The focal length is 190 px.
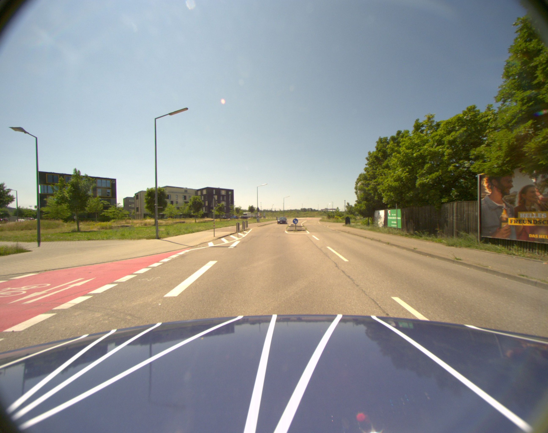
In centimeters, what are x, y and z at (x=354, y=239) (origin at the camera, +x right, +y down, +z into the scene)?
(554, 141, 1336)

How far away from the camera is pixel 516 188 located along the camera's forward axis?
265 inches

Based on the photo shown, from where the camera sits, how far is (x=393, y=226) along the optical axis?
16.2 metres

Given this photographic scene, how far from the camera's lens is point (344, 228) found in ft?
74.1

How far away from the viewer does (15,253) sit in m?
9.05

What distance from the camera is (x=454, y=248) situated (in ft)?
27.7

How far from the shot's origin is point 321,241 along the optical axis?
11.9 meters

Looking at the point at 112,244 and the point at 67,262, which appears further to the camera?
the point at 112,244

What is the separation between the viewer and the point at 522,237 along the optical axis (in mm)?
6631

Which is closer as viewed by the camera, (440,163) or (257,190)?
(440,163)

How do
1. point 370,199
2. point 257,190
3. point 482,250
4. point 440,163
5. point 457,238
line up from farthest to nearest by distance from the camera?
point 257,190 → point 370,199 → point 440,163 → point 457,238 → point 482,250

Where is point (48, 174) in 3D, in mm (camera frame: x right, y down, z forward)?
(-70857, -13830, 60162)

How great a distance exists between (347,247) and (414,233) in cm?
535

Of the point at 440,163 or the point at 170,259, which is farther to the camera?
the point at 440,163

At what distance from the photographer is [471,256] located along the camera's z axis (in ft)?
23.3

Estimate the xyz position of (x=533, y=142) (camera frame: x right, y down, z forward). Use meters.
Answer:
(6.69, -1.96, 4.98)

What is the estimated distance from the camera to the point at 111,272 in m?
6.18

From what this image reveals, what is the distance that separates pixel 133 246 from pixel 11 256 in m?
4.59

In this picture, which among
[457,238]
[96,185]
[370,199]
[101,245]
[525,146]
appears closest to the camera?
[525,146]

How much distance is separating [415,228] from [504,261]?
725 cm

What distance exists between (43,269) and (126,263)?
7.81ft

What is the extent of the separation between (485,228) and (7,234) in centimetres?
3668

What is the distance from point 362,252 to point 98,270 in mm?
10027
